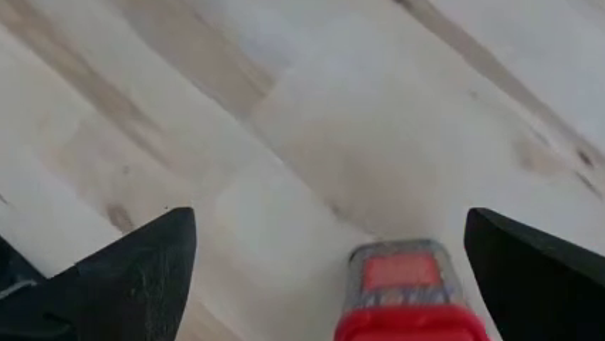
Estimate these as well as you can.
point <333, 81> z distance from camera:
22 cm.
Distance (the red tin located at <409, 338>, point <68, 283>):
11 cm.
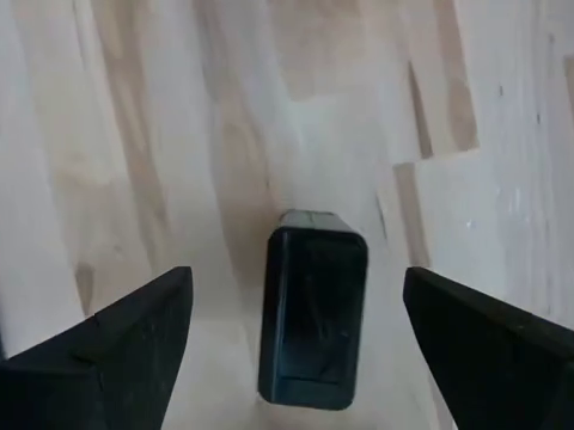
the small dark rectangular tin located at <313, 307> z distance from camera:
12 cm.
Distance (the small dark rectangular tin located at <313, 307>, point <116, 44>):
17 cm.
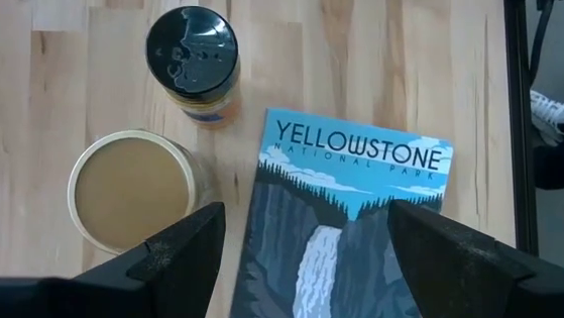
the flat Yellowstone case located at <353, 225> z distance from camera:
27 cm.
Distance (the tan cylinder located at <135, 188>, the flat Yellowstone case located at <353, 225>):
18 cm.
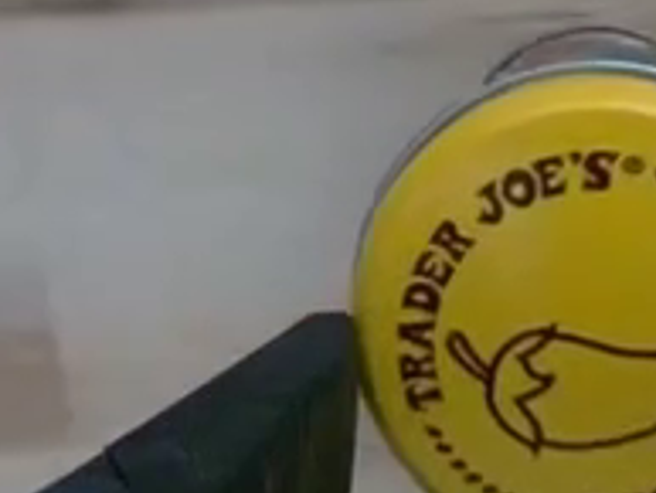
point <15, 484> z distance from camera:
25 cm.
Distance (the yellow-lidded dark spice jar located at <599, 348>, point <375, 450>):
13 cm.
